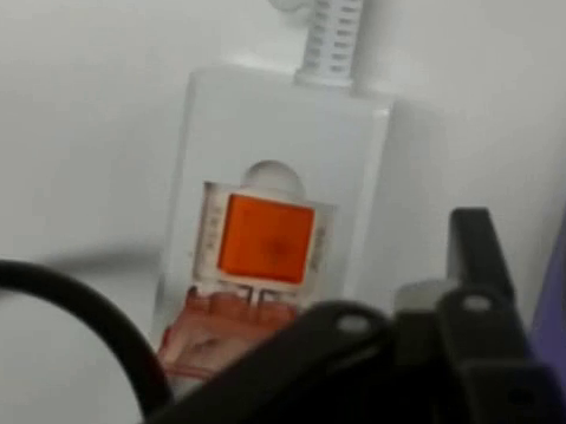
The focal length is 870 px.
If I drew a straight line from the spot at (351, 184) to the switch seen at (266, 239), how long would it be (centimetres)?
2.6
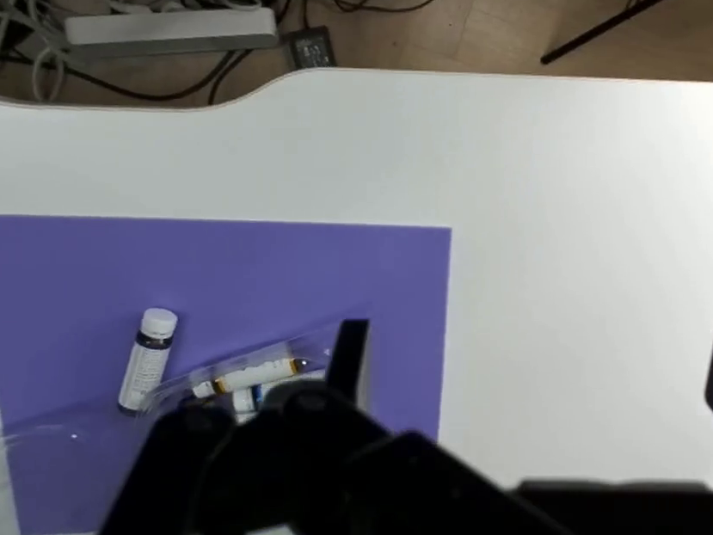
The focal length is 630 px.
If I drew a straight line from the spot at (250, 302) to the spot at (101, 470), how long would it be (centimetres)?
18.0
